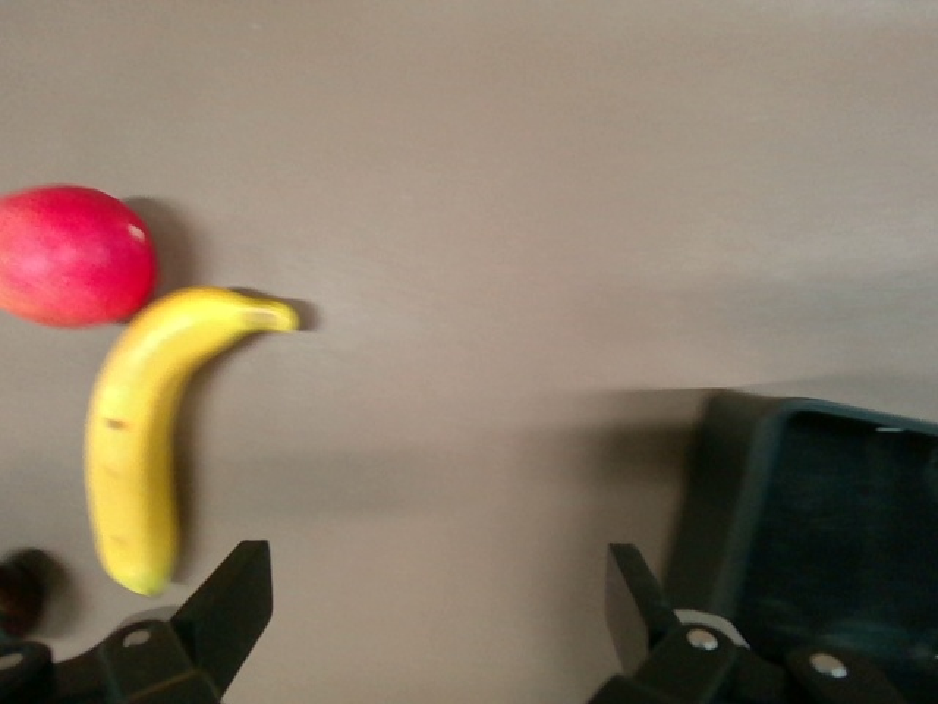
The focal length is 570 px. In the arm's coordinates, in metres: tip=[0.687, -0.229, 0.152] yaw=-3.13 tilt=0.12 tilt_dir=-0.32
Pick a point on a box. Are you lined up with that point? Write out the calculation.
Box: pixel (820, 528)
Where the gripper would land: (486, 454)
Gap right in the picture ≈ 0.178 m
Gap up in the picture ≈ -0.039 m
Picture right, in the arm's axes = (cos(yaw), sin(yaw)) = (cos(-3.13), sin(-3.13)) = (-1.000, -0.012)
Picture up, in the arm's axes = (-sin(yaw), cos(yaw)) = (0.012, -1.000)
Move = gap right · picture right + gap up · picture up = 0.178 · (-1.000, -0.012) + (-0.039) · (0.012, -1.000) = (-0.178, 0.037) m
Goal = tip + move = (0.687, -0.229) + (-0.178, 0.037) = (0.509, -0.192) m
Length of the move = √((-0.178)² + 0.037²) = 0.182 m
Lined up (within 0.02 m)? 0.182 ≥ 0.02, so no
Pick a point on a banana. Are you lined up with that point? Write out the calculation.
Banana: pixel (139, 426)
Where the gripper would land: (486, 454)
Gap right in the picture ≈ -0.186 m
Gap up in the picture ≈ 0.022 m
Picture right, in the arm's axes = (cos(yaw), sin(yaw)) = (cos(-3.13), sin(-3.13)) = (-1.000, -0.012)
Picture up, in the arm's axes = (-sin(yaw), cos(yaw)) = (0.012, -1.000)
Move = gap right · picture right + gap up · picture up = -0.186 · (-1.000, -0.012) + 0.022 · (0.012, -1.000) = (0.186, -0.020) m
Goal = tip + move = (0.687, -0.229) + (0.186, -0.020) = (0.873, -0.249) m
Length of the move = √(0.186² + (-0.020)²) = 0.187 m
Lined up (within 0.02 m)? 0.187 ≥ 0.02, so no
